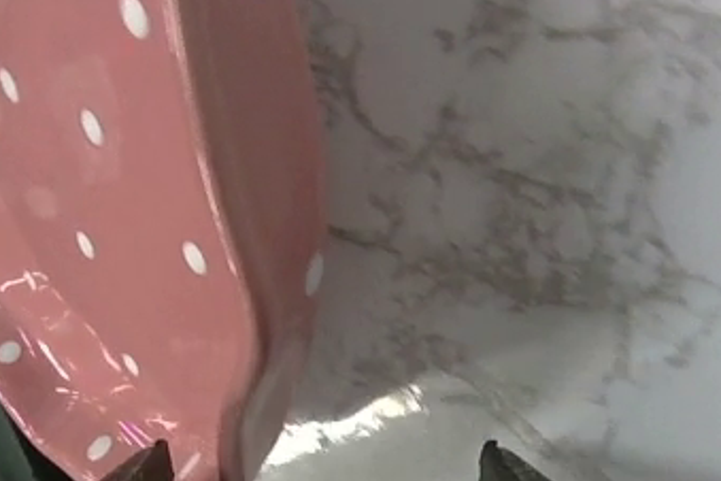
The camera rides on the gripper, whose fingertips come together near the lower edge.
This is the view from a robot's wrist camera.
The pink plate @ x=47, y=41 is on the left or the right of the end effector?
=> For the pink plate, it's left.
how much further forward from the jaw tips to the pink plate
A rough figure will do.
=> Looks like 0.09 m.
